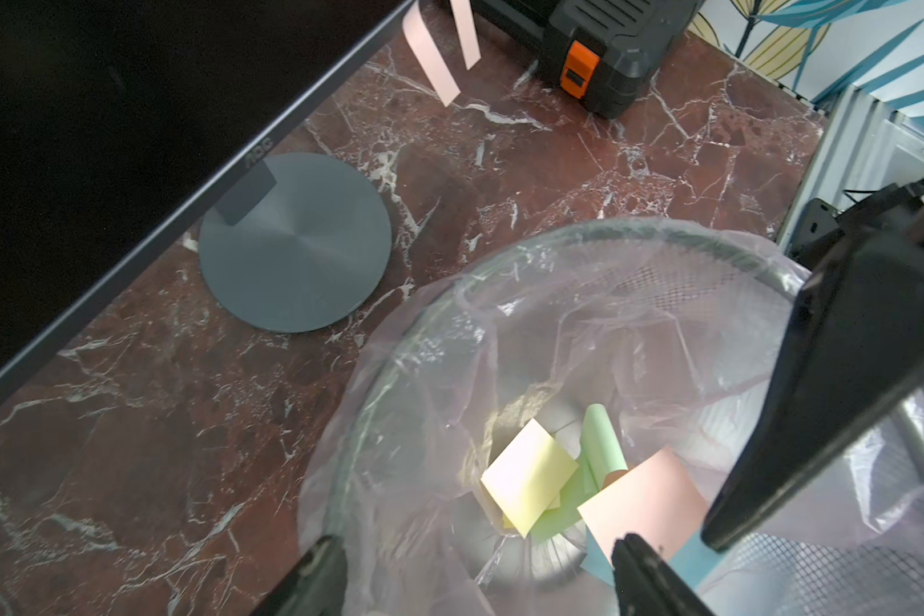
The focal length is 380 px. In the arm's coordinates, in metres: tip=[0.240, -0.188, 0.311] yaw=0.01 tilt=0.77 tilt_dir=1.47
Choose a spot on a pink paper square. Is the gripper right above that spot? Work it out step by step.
Pink paper square: pixel (644, 503)
Where the gripper would land: (447, 480)
Offset right in the image ≈ 0.123 m
Offset up in the image ≈ -0.006 m
Image right, in the arm's axes = (cos(yaw), sin(yaw)) = (cos(0.01), sin(0.01)) = (1.000, 0.010)
Image up, in the arm's axes = (-sin(yaw), cos(yaw)) = (-0.010, 1.000)
Move = offset right · image right + offset up · image up = 0.123 · (1.000, 0.010) + (-0.006) · (-0.010, 1.000) = (0.123, -0.005) m
Target = tip + move = (0.240, -0.188) + (0.123, -0.005) = (0.363, -0.193) m
Distance to move = √(0.123² + (-0.005)²) = 0.123 m
Lined up (within 0.02 m)? 0.123 ≥ 0.02, so no
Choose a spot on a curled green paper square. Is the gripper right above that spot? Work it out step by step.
Curled green paper square: pixel (600, 440)
Where the gripper would land: (447, 480)
Offset right in the image ≈ 0.109 m
Offset up in the image ≈ 0.031 m
Image right, in the arm's axes = (cos(yaw), sin(yaw)) = (cos(0.01), sin(0.01)) = (1.000, 0.010)
Image up, in the arm's axes = (-sin(yaw), cos(yaw)) = (-0.010, 1.000)
Move = offset right · image right + offset up · image up = 0.109 · (1.000, 0.010) + 0.031 · (-0.010, 1.000) = (0.109, 0.032) m
Target = tip + move = (0.240, -0.188) + (0.109, 0.032) = (0.349, -0.156) m
Distance to move = √(0.109² + 0.032²) = 0.114 m
Lined up (within 0.02 m)? 0.114 ≥ 0.02, so no
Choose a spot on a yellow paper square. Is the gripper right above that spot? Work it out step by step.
Yellow paper square: pixel (527, 475)
Where the gripper would land: (447, 480)
Offset right in the image ≈ 0.061 m
Offset up in the image ≈ 0.007 m
Image right, in the arm's axes = (cos(yaw), sin(yaw)) = (cos(0.01), sin(0.01)) = (1.000, 0.010)
Image up, in the arm's axes = (-sin(yaw), cos(yaw)) = (-0.010, 1.000)
Move = offset right · image right + offset up · image up = 0.061 · (1.000, 0.010) + 0.007 · (-0.010, 1.000) = (0.061, 0.008) m
Target = tip + move = (0.240, -0.188) + (0.061, 0.008) = (0.301, -0.180) m
Distance to move = √(0.061² + 0.008²) = 0.062 m
Lined up (within 0.02 m)? 0.062 ≥ 0.02, so no
